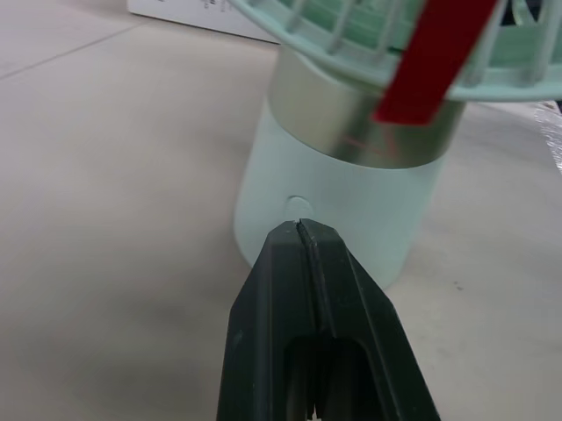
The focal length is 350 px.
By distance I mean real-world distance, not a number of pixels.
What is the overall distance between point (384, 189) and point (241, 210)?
0.060 m

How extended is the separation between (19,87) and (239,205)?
0.188 meters

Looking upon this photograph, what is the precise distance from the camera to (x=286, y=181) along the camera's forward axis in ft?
0.367

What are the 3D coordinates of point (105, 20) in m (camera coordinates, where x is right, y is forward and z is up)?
(-0.175, 0.340, 0.188)

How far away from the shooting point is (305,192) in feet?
0.360

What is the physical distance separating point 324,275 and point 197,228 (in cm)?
9.8

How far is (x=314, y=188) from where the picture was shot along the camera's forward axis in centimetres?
10.9

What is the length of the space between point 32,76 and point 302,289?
26.8 centimetres

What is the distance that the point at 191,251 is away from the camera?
143mm

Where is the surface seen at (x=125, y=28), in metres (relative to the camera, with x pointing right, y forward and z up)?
(-0.151, 0.331, 0.175)

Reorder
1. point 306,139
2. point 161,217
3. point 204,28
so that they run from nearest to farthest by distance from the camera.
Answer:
point 306,139, point 161,217, point 204,28

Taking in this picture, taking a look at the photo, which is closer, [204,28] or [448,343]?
[448,343]

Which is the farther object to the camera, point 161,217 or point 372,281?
point 161,217

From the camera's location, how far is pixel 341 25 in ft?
0.211

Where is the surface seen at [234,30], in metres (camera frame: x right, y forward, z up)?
(-0.049, 0.353, 0.184)

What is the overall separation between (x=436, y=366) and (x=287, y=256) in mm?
86

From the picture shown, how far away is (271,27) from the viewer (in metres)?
0.074

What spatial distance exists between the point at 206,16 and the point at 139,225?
0.283 m

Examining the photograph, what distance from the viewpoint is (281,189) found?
0.373ft

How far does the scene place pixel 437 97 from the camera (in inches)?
2.55

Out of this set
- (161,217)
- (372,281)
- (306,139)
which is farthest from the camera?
(161,217)

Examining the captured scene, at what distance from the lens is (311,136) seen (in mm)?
97

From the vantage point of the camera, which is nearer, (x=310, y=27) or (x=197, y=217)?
(x=310, y=27)
